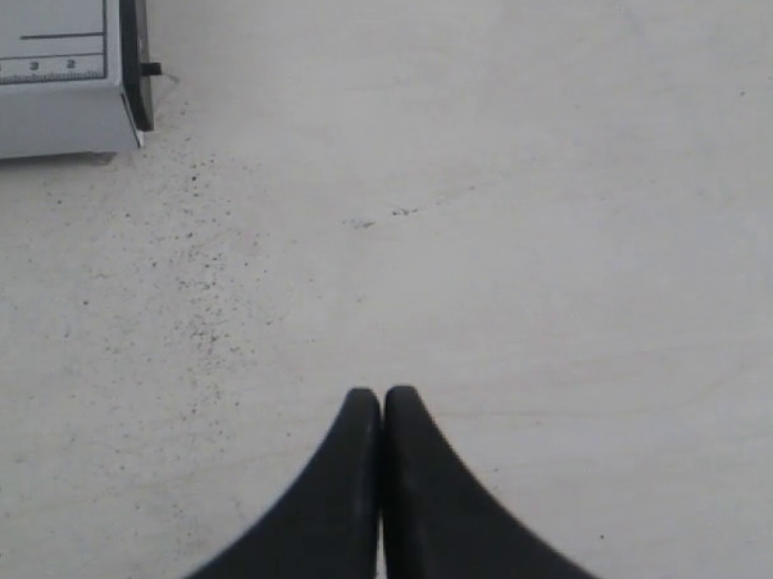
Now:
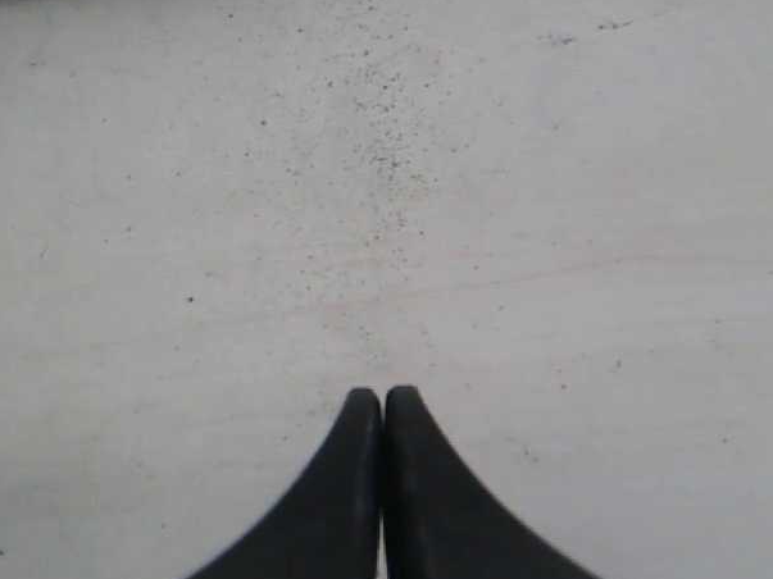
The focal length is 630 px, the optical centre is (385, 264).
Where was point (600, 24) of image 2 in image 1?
[394, 211]
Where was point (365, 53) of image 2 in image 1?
[189, 235]
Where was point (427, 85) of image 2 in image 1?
[246, 264]
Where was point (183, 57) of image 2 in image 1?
[8, 241]
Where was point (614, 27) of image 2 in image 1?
[405, 213]
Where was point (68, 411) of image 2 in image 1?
out of view
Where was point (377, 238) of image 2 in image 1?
[194, 412]
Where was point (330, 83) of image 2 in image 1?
[154, 264]
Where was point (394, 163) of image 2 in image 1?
[213, 337]
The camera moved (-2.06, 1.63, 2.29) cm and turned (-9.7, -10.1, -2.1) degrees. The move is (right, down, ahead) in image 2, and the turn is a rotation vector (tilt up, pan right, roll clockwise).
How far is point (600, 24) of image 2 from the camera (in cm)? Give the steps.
Match in image 1: (394, 211)
Lens distortion: small
Without the rotation = (394, 211) rotated by (9.7, 10.1, 2.1) degrees = (513, 101)
Shift in x = 513 − 600 = -87 px
Pixels from centre = 513 − 385 = 128 px
Depth = (focal length × move right − pixels from centre × move ahead) / shift = (630 × (-2.06) − 128 × 2.29) / (-87) = (-1297.8 − 293.12) / (-87) = -1590.92 / (-87) = 18.3 cm
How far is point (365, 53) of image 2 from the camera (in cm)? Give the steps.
Match in image 1: (189, 235)
Lens distortion: small
Without the rotation = (189, 235) rotated by (9.7, 10.1, 2.1) degrees = (306, 124)
Shift in y = 124 − 53 = 71 px
Pixels from centre = 124 − 264 = -140 px
Depth = (focal length × move down − pixels from centre × move ahead) / shift = (630 × 1.63 − (-140) × 2.29) / 71 = (1026.9 − (-320.6)) / 71 = 1347.5 / 71 = 19.0 cm
